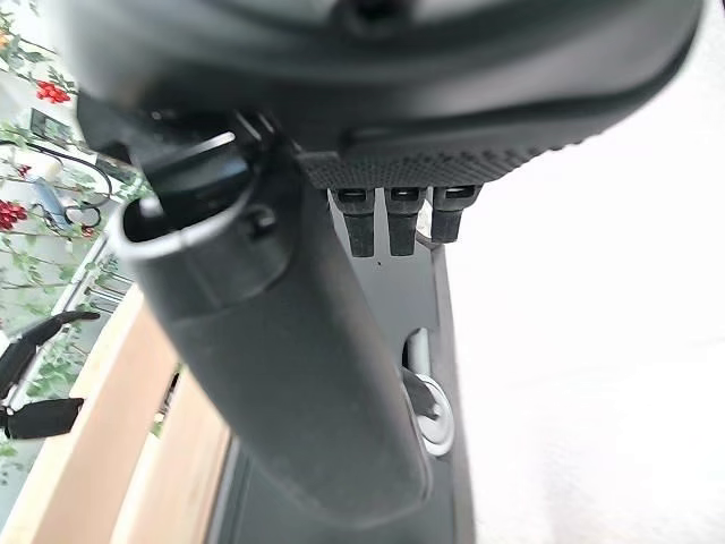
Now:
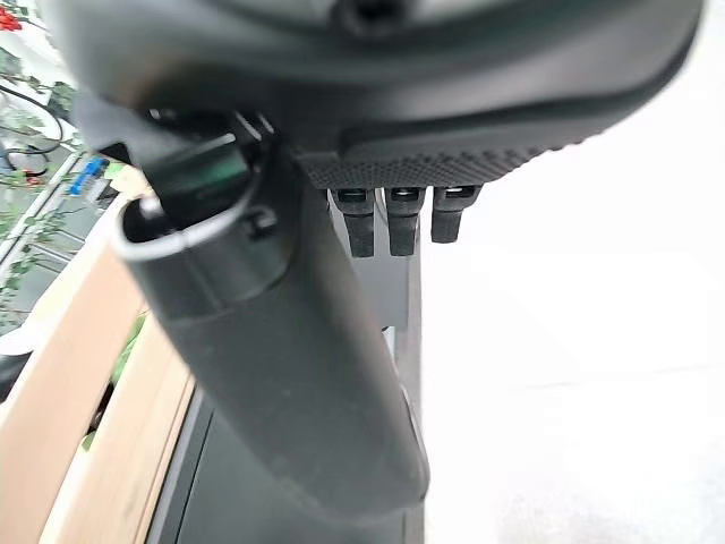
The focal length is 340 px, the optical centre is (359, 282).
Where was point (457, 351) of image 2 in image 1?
[489, 345]
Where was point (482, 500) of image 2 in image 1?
[529, 489]
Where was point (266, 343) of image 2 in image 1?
on the gripper
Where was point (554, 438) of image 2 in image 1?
[597, 419]
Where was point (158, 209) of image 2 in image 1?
on the gripper
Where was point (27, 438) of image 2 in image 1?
[107, 430]
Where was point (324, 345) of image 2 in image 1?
on the gripper
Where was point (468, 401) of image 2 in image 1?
[506, 393]
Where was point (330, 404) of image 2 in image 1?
on the gripper
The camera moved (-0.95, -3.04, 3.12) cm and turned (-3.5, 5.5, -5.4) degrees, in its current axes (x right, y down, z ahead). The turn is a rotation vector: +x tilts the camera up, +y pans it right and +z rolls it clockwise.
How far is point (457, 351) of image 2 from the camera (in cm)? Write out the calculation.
Match in image 1: (489, 345)
Lens distortion: small
Without the rotation = (489, 345) rotated by (3.5, -5.5, 5.4) degrees = (447, 332)
Parallax in y = 332 - 351 = -19 px
Pixels from centre = 332 - 282 = 50 px
Depth = (focal length * move down - pixels from centre * move ahead) / parallax = (340 * (-3.04) - 50 * 3.12) / (-19) = (-1033.6 - 156) / (-19) = -1189.6 / (-19) = 62.6 cm
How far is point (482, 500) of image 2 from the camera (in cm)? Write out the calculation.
Match in image 1: (529, 489)
Lens distortion: small
Without the rotation = (529, 489) rotated by (3.5, -5.5, 5.4) degrees = (468, 467)
Parallax in y = 467 - 500 = -33 px
Pixels from centre = 467 - 282 = 185 px
Depth = (focal length * move down - pixels from centre * move ahead) / parallax = (340 * (-3.04) - 185 * 3.12) / (-33) = (-1033.6 - 577.2) / (-33) = -1610.8 / (-33) = 48.8 cm
